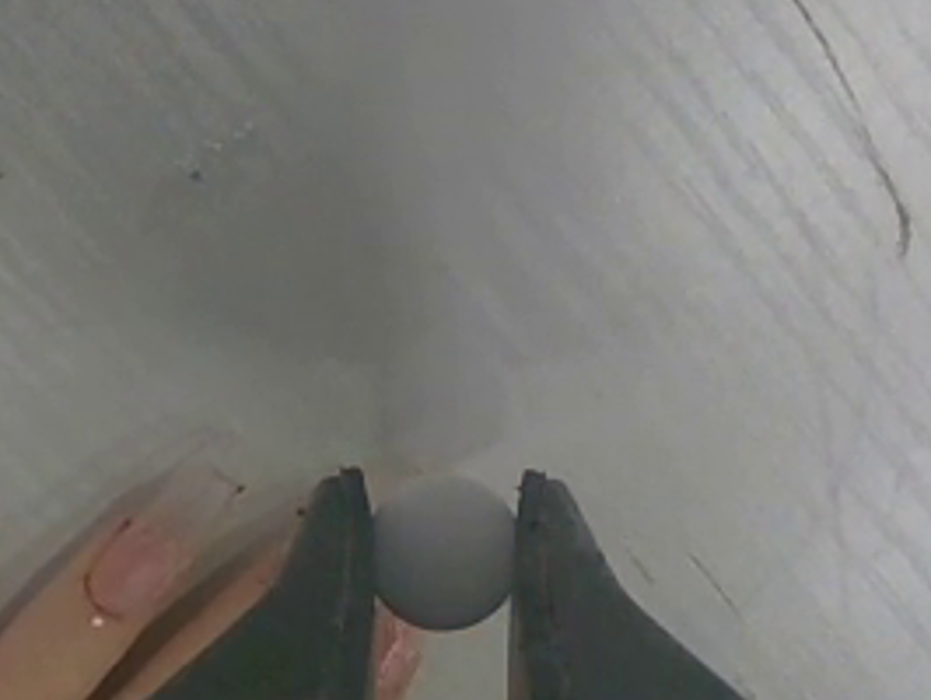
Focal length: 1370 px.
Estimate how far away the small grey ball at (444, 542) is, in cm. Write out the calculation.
Actual size ~ 1.5 cm
Endpoints: (444, 477), (444, 628)
Size in pixels = 628 - 477 = 151 px
Depth = focal length * actual size / size in pixels = 1370 * 1.5 / 151 = 13.6 cm
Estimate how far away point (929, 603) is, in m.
0.184
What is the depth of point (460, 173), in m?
0.157
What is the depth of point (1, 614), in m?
0.182
